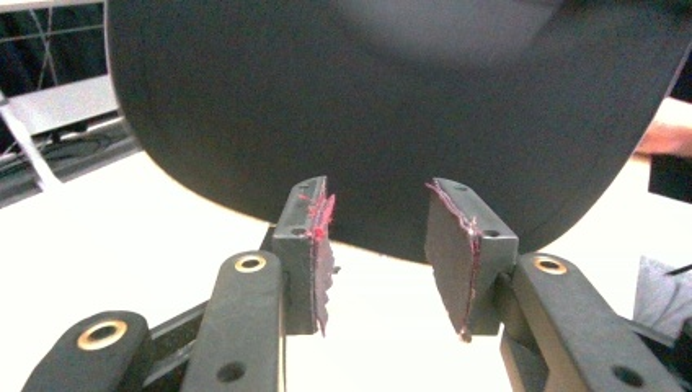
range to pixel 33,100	135 cm
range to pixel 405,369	26 cm
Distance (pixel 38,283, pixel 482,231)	41 cm
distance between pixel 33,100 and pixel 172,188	138 cm
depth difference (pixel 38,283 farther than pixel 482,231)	25 cm
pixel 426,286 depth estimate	32 cm
